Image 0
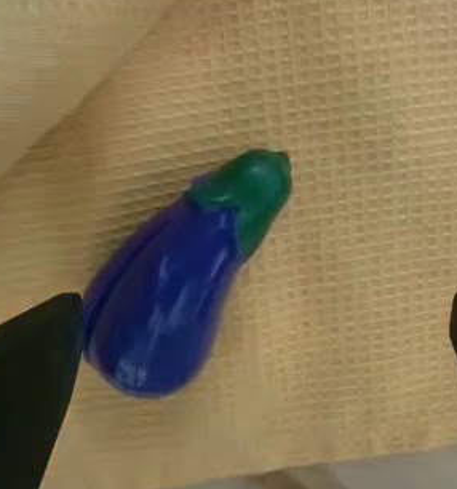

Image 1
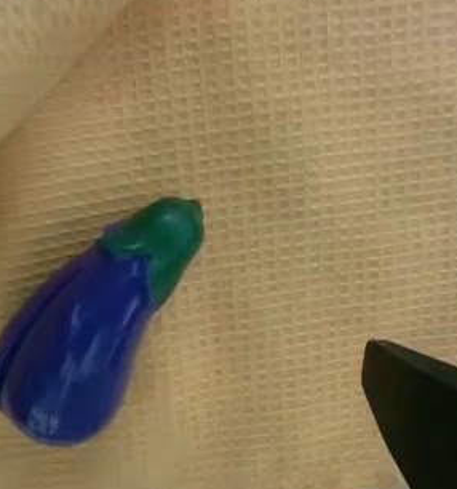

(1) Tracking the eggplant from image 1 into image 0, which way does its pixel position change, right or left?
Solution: right
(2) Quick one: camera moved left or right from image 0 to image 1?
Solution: right
